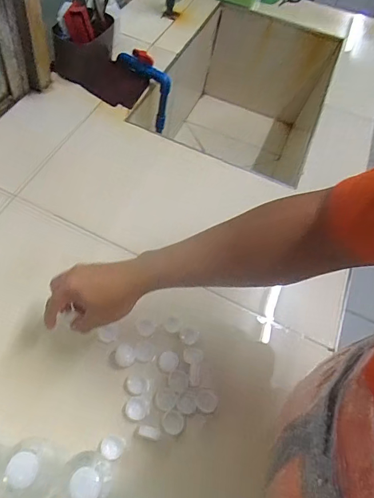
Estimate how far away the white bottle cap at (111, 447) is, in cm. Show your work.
Endpoints: (98, 449), (124, 448)
Physical size: about 3.2 cm
Size in pixels = sqrt((124 - 98)^2 + (449 - 448)^2) = 26 px
Focal length: about 380 px
Distance = focal length * physical size / size in pixels = 380 * 3.2 / 26 = 46.8 cm
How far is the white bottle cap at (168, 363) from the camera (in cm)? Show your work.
Endpoints: (168, 350), (168, 373)
Physical size: about 3.3 cm
Size in pixels = 373 - 350 = 23 px
Distance = focal length * physical size / size in pixels = 380 * 3.3 / 23 = 54.5 cm
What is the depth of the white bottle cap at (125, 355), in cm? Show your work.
Endpoints: (124, 343), (124, 368)
Physical size: about 3.6 cm
Size in pixels = 368 - 343 = 25 px
Distance = focal length * physical size / size in pixels = 380 * 3.6 / 25 = 54.7 cm
